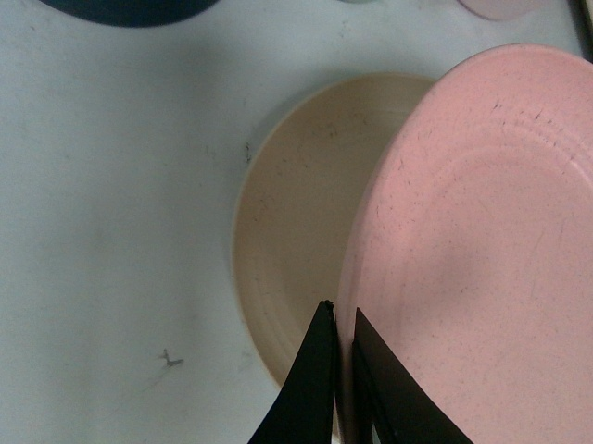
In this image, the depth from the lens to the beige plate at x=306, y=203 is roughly twenty-one centimetres.
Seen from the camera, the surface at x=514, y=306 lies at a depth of fifteen centimetres.
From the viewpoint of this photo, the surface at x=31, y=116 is nineteen centimetres away.
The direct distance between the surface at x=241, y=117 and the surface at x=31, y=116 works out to eleven centimetres.
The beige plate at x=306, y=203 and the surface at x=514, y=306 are eleven centimetres apart.
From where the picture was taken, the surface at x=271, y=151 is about nineteen centimetres away.
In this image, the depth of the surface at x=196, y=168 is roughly twenty-one centimetres.
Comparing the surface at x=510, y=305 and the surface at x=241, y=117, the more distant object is the surface at x=241, y=117.
